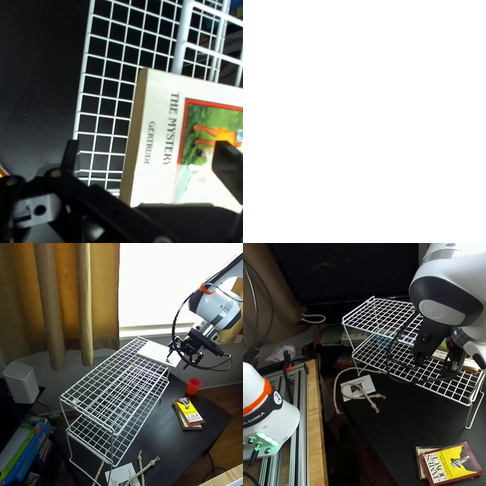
In the depth comparison of the book at [194, 128] and the surface at [158, 42], the closer one is the book at [194, 128].
Out of the surface at [182, 185] and the surface at [116, 55], closest to the camera is the surface at [182, 185].
From the viewpoint of this photo, the surface at [59, 118] is 518 mm away.
Measured point to point, the book at [194, 128] and the surface at [158, 42] are 496 mm apart.
The surface at [59, 118] and the surface at [116, 55] are 194 mm apart.
